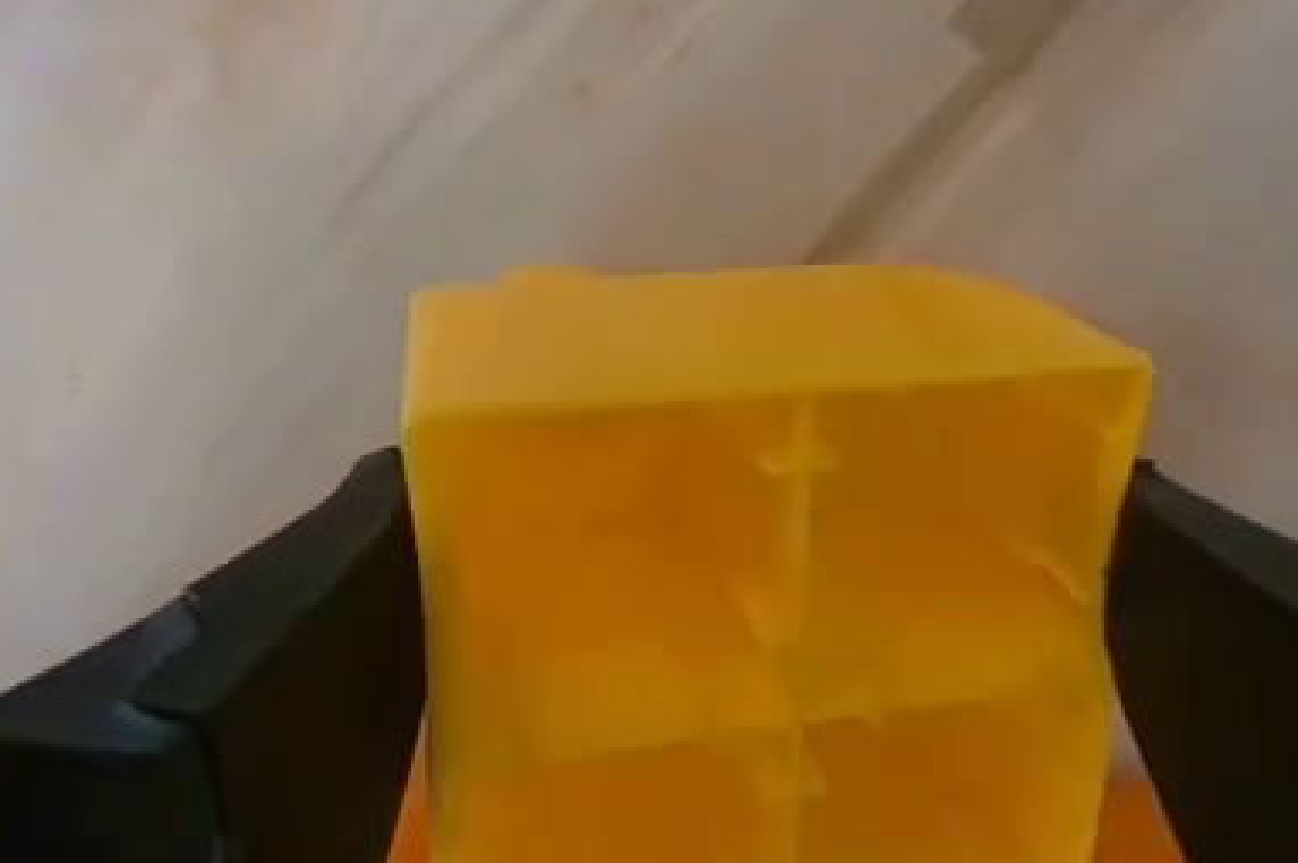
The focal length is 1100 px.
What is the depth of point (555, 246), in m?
0.16
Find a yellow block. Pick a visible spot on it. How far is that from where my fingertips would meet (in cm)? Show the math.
Where the fingertips would meet: at (774, 508), depth ≈ 11.0 cm
Yellow block: at (766, 582), depth ≈ 9.4 cm
Ahead = object depth - fingertip depth = 9.4 - 11.0 = -1.6 cm
Right of the fingertips ≈ -0.2 cm
Down from the fingertips ≈ 0.4 cm
Total distance = sqrt(ahead^2 + right^2 + down^2) = sqrt((-1.6)^2 + (-0.2)^2 + 0.4^2) = 1.7 cm
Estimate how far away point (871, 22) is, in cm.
13.9
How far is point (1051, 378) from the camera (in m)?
0.09
